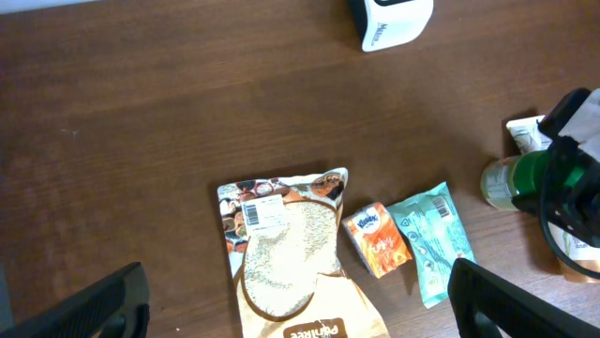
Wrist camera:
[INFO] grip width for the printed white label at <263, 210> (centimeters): 5
